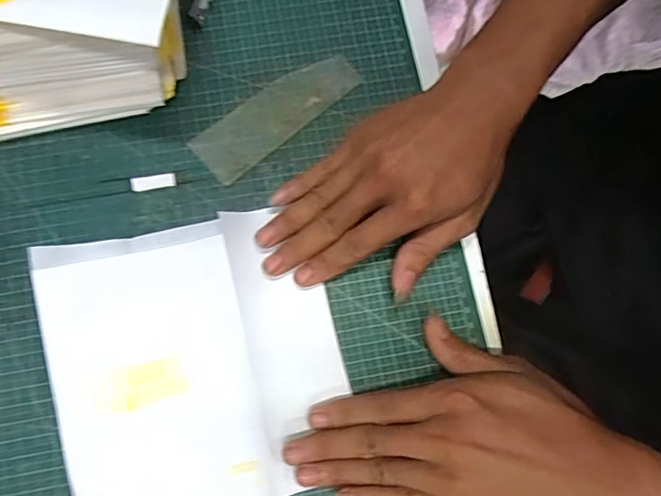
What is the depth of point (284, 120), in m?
0.362
